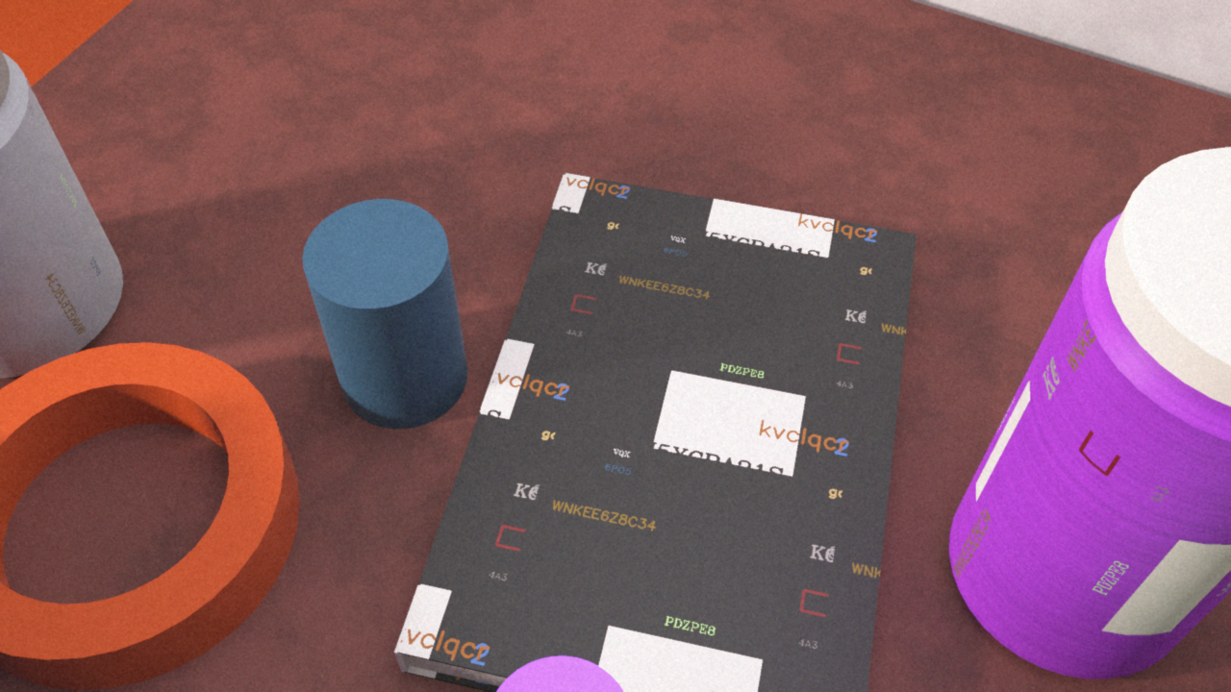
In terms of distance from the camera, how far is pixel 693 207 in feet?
1.451

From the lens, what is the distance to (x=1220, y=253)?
25.0 cm

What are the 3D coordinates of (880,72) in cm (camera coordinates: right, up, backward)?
(11.4, 11.7, -51.1)

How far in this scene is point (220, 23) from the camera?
20.72 inches

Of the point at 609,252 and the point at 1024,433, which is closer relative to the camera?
the point at 1024,433

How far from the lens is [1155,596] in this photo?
302 millimetres

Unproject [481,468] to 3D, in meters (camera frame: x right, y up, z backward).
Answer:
(-0.042, -0.039, -0.376)

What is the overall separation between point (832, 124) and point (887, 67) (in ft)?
0.147

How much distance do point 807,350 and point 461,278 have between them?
13.1 centimetres

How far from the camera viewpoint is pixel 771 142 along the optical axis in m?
0.486

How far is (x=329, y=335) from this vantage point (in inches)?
14.66

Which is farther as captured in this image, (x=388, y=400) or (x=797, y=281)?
(x=797, y=281)

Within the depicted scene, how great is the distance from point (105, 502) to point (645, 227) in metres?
0.206

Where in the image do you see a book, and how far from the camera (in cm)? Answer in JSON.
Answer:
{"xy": [677, 454], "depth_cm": 37.9}

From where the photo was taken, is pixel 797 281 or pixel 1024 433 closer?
pixel 1024 433

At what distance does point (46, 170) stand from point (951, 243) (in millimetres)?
317

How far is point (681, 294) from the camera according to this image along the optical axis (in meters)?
0.418

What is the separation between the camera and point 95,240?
0.407 m
